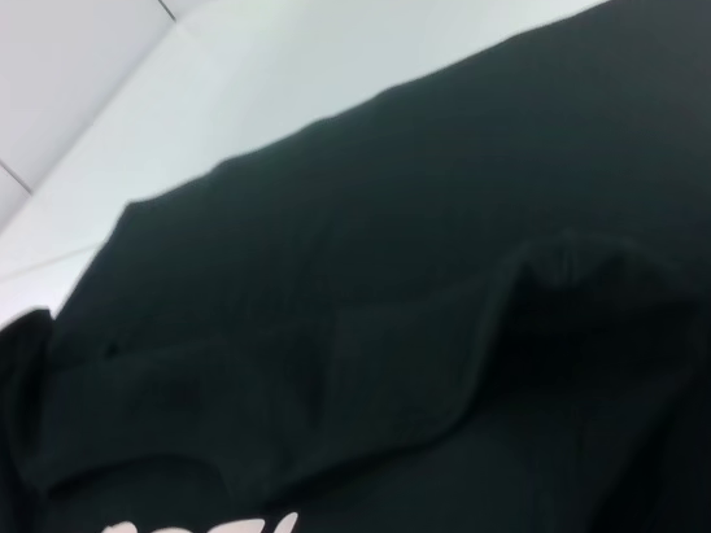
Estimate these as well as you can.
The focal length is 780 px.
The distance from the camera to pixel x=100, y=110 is 108.7 cm.
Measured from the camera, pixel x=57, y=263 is 73.3 cm away.
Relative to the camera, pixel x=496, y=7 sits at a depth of 55.7 cm.
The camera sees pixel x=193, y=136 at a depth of 76.3 cm.
